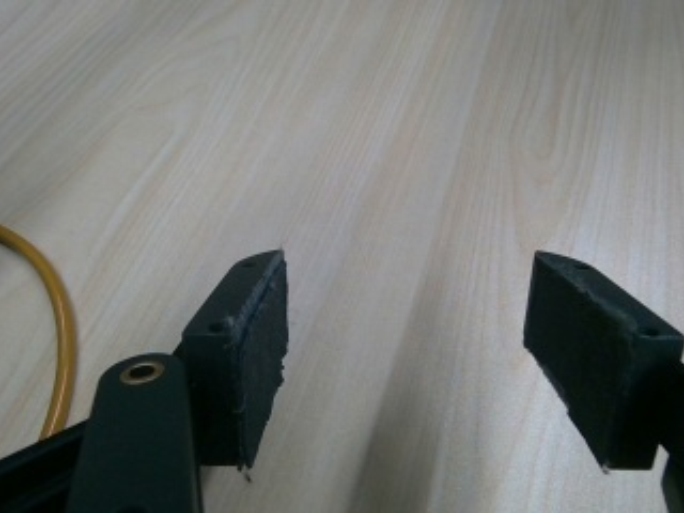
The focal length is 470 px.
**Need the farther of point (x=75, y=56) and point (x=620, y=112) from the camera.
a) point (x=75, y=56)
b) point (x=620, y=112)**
a) point (x=75, y=56)

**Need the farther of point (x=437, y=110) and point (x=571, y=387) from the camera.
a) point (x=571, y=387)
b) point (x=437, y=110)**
b) point (x=437, y=110)

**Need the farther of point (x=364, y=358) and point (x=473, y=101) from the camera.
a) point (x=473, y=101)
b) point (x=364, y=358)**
a) point (x=473, y=101)

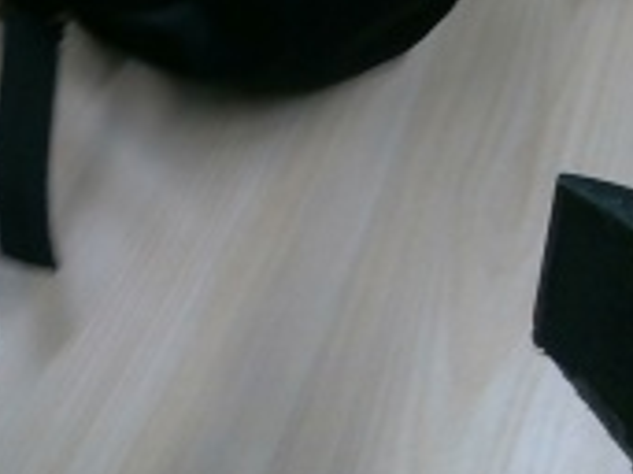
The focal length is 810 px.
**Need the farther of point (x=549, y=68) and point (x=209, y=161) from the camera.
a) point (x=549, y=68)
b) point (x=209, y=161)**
a) point (x=549, y=68)

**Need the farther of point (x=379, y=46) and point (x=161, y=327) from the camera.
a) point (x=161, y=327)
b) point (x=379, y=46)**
b) point (x=379, y=46)

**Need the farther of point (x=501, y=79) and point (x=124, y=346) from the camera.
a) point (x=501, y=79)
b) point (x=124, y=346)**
a) point (x=501, y=79)

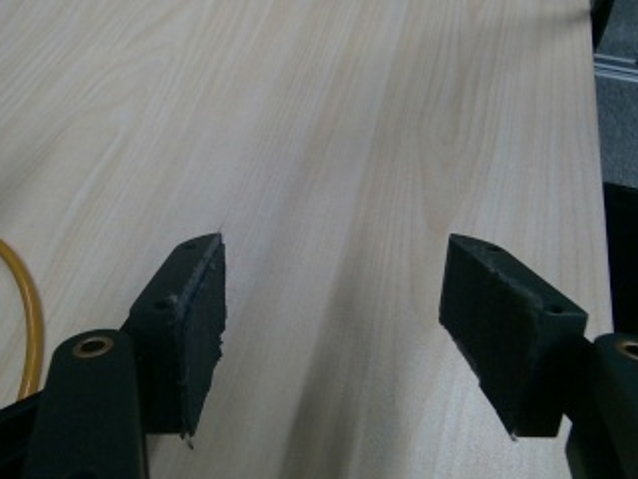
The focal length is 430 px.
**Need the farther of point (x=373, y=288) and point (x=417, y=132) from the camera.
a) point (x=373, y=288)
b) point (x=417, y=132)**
b) point (x=417, y=132)

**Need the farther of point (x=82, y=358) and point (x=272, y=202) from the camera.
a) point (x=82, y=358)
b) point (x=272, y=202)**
b) point (x=272, y=202)

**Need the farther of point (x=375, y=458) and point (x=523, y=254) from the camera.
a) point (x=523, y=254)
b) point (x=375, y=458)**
a) point (x=523, y=254)

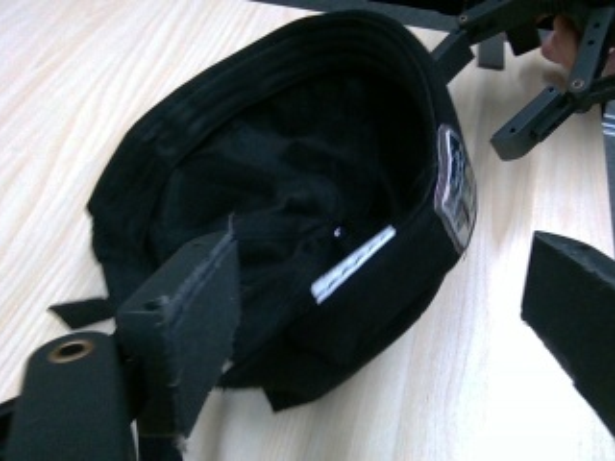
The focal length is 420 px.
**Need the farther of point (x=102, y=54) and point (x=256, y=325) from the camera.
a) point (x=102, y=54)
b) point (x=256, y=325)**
a) point (x=102, y=54)

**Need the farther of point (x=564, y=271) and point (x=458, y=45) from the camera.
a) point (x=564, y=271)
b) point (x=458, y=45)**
b) point (x=458, y=45)

